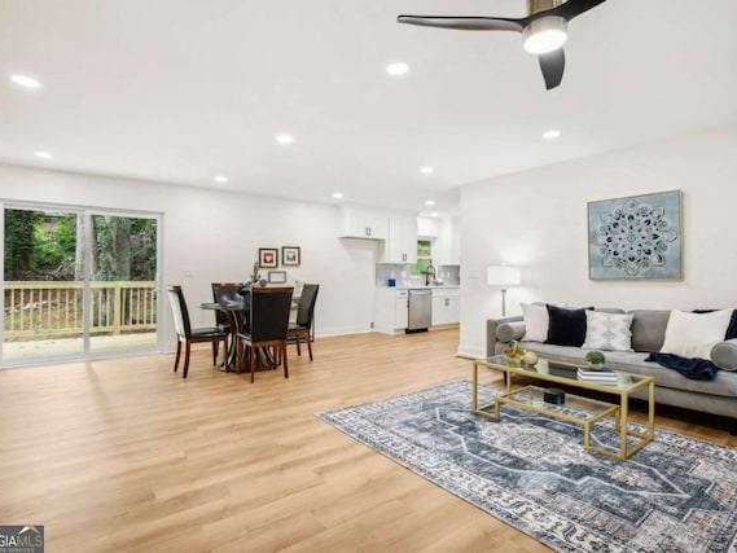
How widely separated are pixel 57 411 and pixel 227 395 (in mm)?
1307

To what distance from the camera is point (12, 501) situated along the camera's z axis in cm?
204

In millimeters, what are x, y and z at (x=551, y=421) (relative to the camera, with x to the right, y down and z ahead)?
(1368, 1084, 3032)

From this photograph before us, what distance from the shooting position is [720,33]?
2.13 metres

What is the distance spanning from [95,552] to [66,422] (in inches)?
73.8

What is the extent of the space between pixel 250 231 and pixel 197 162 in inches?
76.9

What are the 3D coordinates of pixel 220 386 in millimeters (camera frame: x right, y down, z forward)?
(-1469, 1099, 4110)

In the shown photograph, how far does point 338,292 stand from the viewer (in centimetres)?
754

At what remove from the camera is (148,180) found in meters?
5.68

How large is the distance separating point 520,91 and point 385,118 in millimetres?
1069

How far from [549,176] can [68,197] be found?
5930 millimetres

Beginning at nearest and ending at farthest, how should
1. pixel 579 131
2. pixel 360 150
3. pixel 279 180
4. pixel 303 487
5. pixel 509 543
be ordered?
pixel 509 543 → pixel 303 487 → pixel 579 131 → pixel 360 150 → pixel 279 180

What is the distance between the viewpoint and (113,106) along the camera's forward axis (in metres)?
3.16

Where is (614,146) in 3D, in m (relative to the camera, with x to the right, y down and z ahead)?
(2.45, -1.29, 4.03)

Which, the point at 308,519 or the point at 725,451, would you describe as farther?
the point at 725,451

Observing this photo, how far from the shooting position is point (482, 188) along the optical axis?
5.49 meters

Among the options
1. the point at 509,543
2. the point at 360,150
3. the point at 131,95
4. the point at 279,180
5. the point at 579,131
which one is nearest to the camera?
the point at 509,543

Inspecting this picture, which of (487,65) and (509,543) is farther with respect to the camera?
(487,65)

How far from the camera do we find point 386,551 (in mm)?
1660

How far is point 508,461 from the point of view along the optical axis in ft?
7.93

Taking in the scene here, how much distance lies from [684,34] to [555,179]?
258 centimetres

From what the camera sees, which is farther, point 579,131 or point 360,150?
point 360,150

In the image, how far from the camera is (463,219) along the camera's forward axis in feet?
18.7
